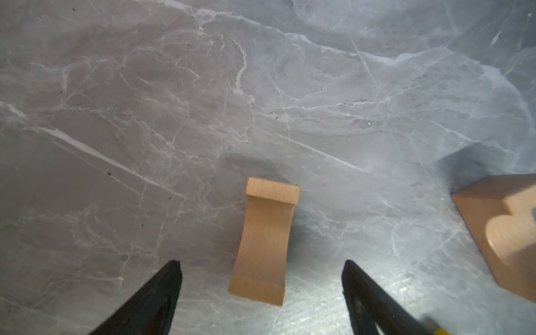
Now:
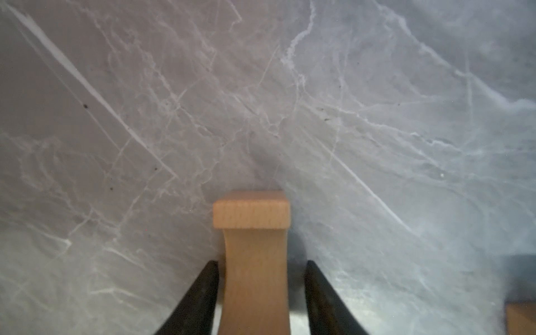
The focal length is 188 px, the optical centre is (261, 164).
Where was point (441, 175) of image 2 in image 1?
[368, 124]
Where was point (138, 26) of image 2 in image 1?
[131, 106]
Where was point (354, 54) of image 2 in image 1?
[280, 69]
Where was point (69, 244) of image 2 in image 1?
[121, 279]
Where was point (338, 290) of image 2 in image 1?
[327, 234]
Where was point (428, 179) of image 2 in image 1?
[361, 130]
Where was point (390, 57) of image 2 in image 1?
[304, 61]
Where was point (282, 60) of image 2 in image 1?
[234, 91]
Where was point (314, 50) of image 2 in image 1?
[253, 76]
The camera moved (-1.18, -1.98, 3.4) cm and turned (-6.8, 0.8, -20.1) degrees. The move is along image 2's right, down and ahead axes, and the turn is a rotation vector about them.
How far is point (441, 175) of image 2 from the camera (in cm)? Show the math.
Same point in image 1: (368, 124)
Lens distortion: small
Without the rotation = (368, 124) rotated by (6.8, -0.8, 20.1) degrees = (378, 141)
Parallax in x = 378 - 441 = -63 px
Pixels from centre = 378 - 261 = 117 px
Depth = (focal length * move right - pixels from centre * move ahead) / parallax = (188 * (-1.18) - 117 * 3.4) / (-63) = (-221.84 - 397.8) / (-63) = -619.64 / (-63) = 9.8 cm
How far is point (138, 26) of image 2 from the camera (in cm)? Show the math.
Same point in image 1: (131, 106)
Lens distortion: small, but non-square pixels can throw off triangulation
Depth by eye ~ 10.4 cm
